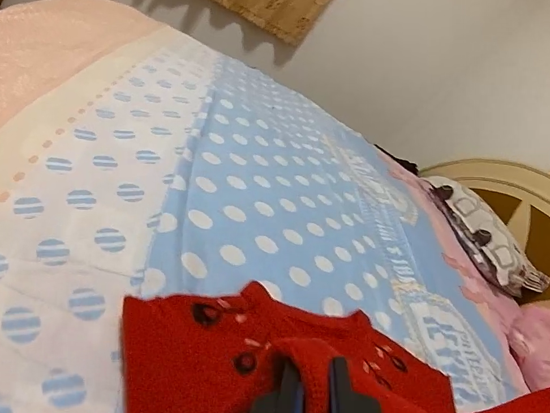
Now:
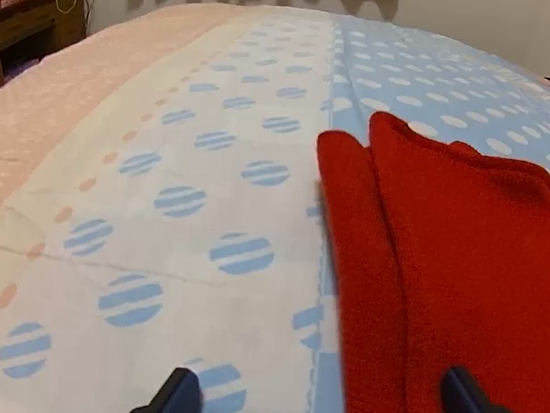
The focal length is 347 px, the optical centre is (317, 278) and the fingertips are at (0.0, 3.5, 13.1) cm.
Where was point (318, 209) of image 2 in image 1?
[119, 355]
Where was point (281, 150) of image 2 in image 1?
[103, 277]
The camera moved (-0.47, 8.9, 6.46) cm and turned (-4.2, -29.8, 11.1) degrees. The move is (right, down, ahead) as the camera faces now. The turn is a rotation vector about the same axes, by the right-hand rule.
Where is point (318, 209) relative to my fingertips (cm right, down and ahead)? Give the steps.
Match in image 1: (119, 355)
Lens distortion: too large to triangulate
Depth by eye ≈ 19.5 cm
Right of the camera = (x - centre x) × depth / focal length = (318 - 317) × 19.5 / 347 = 0.1 cm
Down from the camera = (y - centre y) × depth / focal length = (209 - 278) × 19.5 / 347 = -3.9 cm
From the fingertips = (right, down, depth) - fingertips = (0.1, -3.9, 19.5) - (0.0, 3.5, 13.1) = (0.1, -7.4, 6.4) cm
Between the fingers? no
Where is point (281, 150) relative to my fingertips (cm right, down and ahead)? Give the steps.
Match in image 1: (103, 277)
Lens distortion: too large to triangulate
Depth by eye ≈ 23.3 cm
Right of the camera ≈ -2.5 cm
Down from the camera ≈ -9.1 cm
From the fingertips = (right, down, depth) - fingertips = (-2.5, -9.1, 23.3) - (0.0, 3.5, 13.1) = (-2.5, -12.6, 10.2) cm
Between the fingers? no
